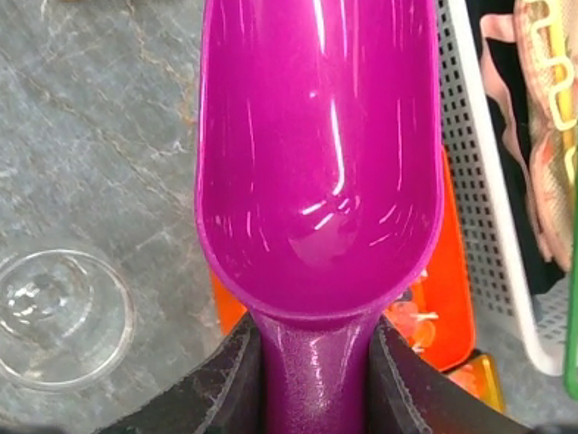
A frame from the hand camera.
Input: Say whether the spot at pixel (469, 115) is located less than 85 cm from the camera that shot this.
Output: yes
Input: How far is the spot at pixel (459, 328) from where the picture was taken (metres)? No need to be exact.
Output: 0.45
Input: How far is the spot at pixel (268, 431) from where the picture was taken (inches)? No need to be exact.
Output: 5
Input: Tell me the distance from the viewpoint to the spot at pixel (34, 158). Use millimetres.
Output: 366
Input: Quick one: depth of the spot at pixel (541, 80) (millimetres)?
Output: 419
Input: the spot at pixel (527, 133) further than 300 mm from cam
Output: yes
